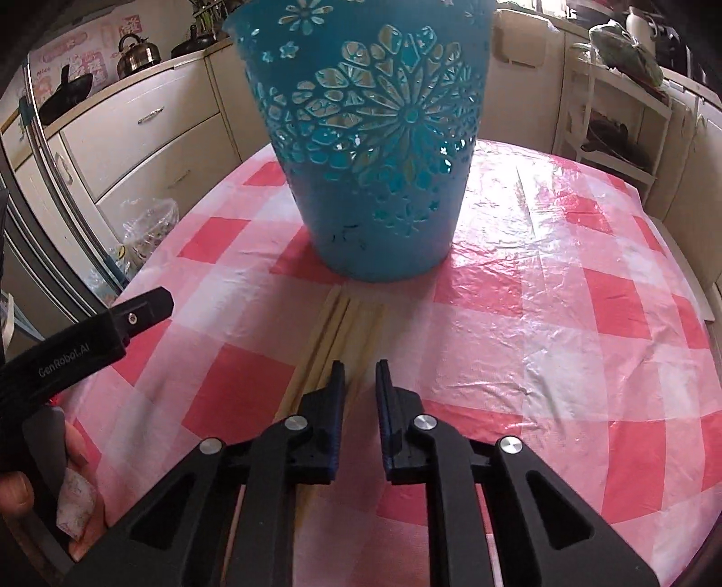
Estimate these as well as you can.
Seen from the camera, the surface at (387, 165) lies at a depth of 10 centimetres.
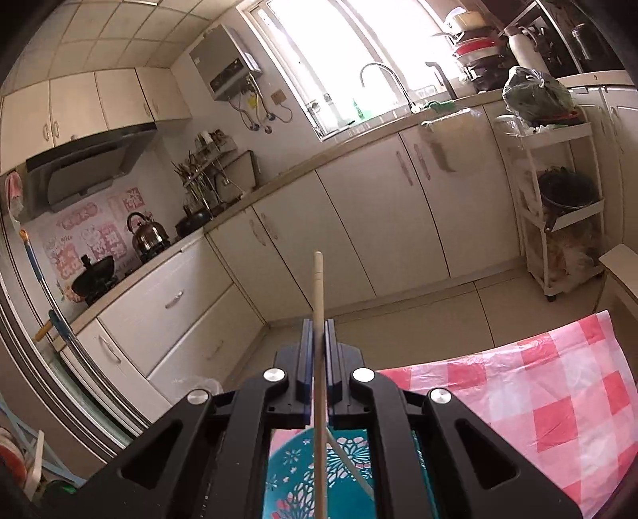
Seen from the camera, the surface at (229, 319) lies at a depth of 130 centimetres.
